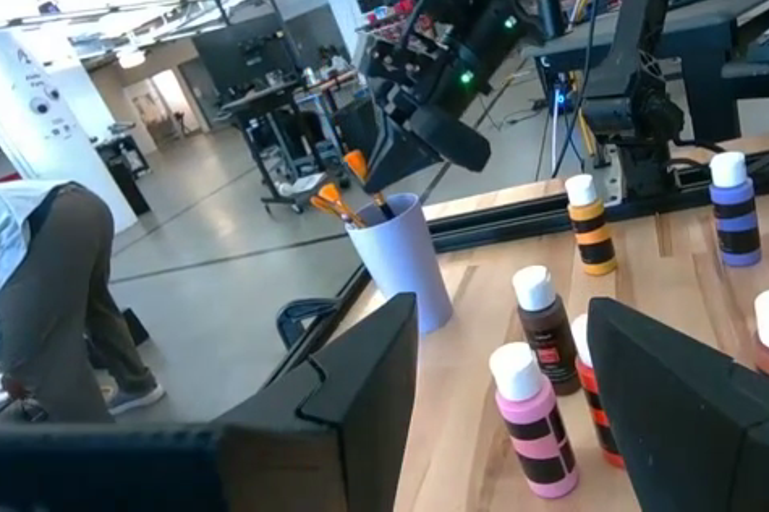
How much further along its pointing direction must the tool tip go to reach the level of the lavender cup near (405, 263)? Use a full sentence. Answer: To be level with the lavender cup near (405, 263), the gripper must still advance 0.361 m.
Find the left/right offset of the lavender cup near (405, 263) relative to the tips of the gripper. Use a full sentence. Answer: Seen from the wrist camera, the lavender cup near (405, 263) is offset from the fingertips by 0.060 m left.
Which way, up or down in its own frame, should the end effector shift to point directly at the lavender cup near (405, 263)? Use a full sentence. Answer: For pointing at the lavender cup near (405, 263), the required vertical shift in the end effector's frame is down.
